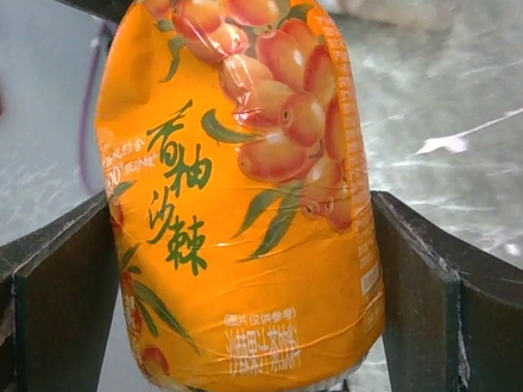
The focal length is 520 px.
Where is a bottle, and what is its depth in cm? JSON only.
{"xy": [228, 118], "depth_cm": 9.9}
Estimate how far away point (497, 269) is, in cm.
8.7
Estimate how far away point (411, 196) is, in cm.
36.8
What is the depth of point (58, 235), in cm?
10.4
